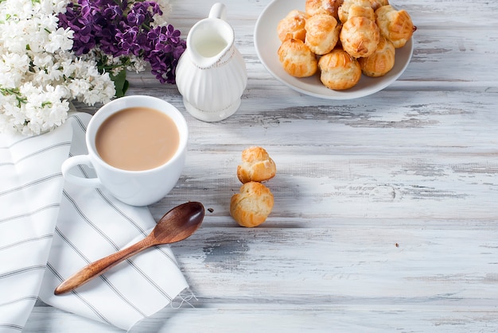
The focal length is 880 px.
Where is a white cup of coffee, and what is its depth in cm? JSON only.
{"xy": [134, 149], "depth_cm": 80.7}
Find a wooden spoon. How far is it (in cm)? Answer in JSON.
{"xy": [158, 235], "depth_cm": 82.5}
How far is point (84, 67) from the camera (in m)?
0.888
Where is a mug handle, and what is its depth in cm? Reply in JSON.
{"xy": [76, 178], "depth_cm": 82.1}
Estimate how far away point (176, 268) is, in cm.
81.8
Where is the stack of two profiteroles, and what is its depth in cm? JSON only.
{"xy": [253, 188], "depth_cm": 83.9}
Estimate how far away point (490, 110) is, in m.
0.950
